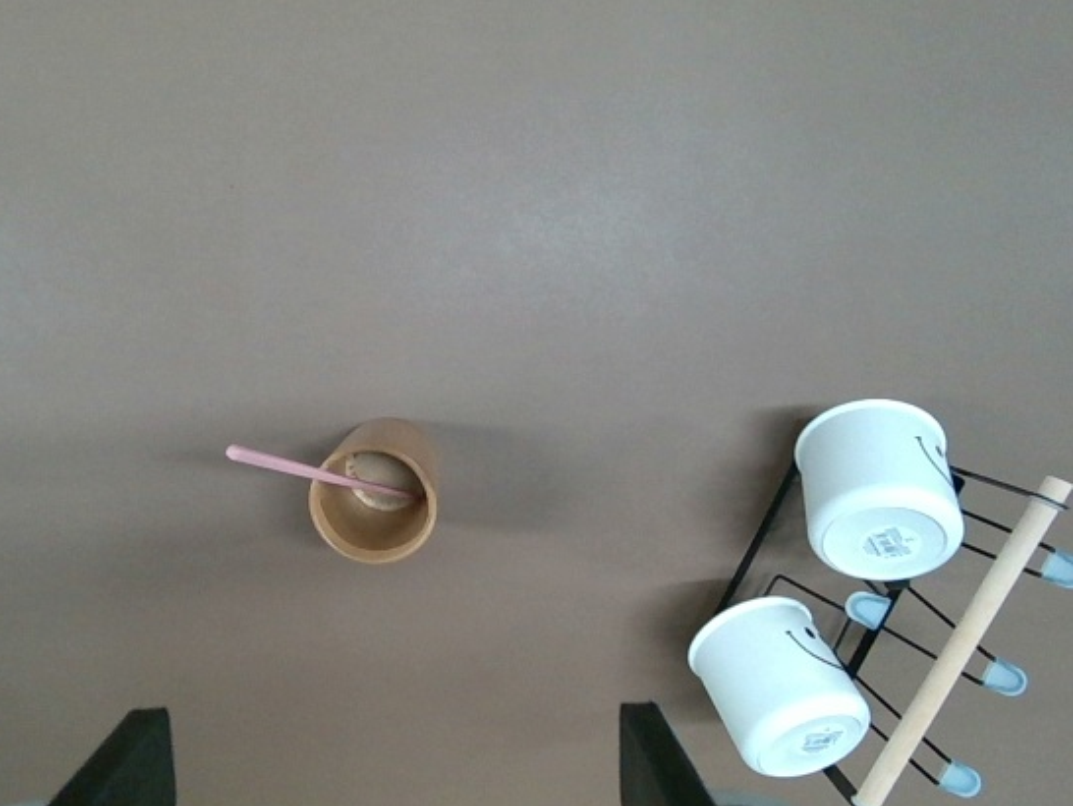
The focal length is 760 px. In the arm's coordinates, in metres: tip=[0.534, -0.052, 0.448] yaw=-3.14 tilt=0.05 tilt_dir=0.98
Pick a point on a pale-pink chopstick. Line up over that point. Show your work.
Pale-pink chopstick: at (333, 476)
Where the gripper would land: (444, 428)
Error right in the image ~ -0.069 m
Error up in the image ~ -0.014 m
Image right, in the arm's axes = (cos(yaw), sin(yaw)) = (cos(-3.14), sin(-3.14)) = (-1.000, -0.002)
Image up, in the arm's axes = (-sin(yaw), cos(yaw)) = (0.002, -1.000)
Move = error right * image right + error up * image up = -0.069 * (-1.000, -0.002) + (-0.014) * (0.002, -1.000) = (0.069, 0.014) m
New position = tip + move = (0.534, -0.052) + (0.069, 0.014) = (0.603, -0.038) m
Length of the move = sqrt(0.069**2 + 0.014**2) = 0.070 m
Lined up to begin with (within 0.02 m)? 0.070 >= 0.02, so no
